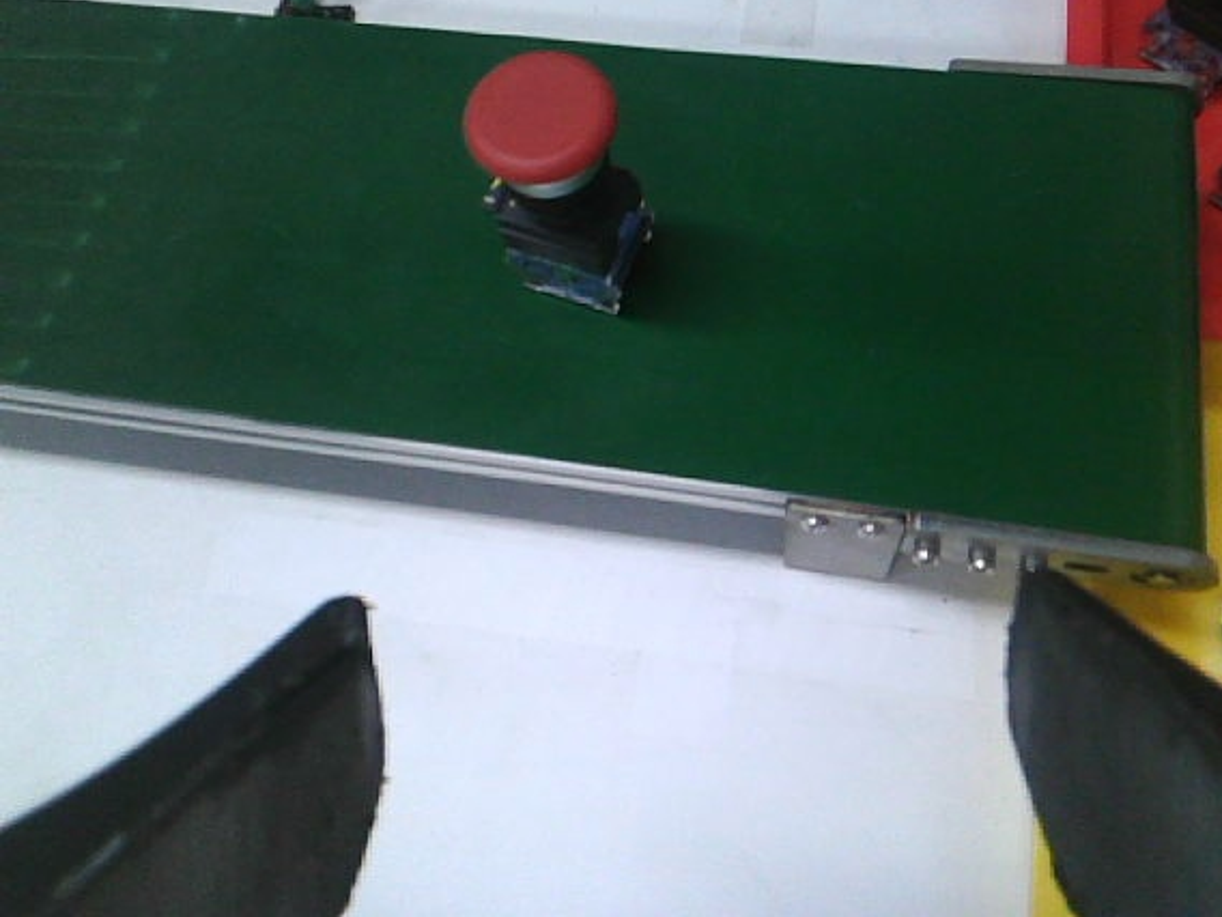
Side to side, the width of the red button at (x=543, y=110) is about 38 millimeters.
